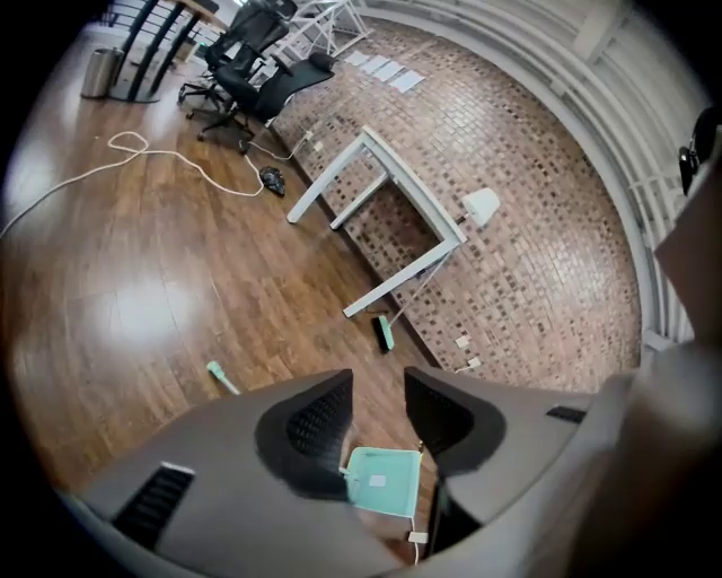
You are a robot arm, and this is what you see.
Nearer to camera: the spot at (x=354, y=213), or the spot at (x=288, y=316)?
=> the spot at (x=288, y=316)
What's the range from the camera to the spot at (x=469, y=349)?
=> approx. 129.3 cm
Please report the distance between the lens and the spot at (x=433, y=152).
=> approx. 108.9 cm
At what distance from the camera does the spot at (x=340, y=353) appear?
=> approx. 75.4 cm
How much distance lies between the spot at (x=228, y=306) and the spot at (x=288, y=316), point to point?
=> approx. 23.3 cm
Find the depth of the spot at (x=228, y=306).
=> approx. 46.6 cm
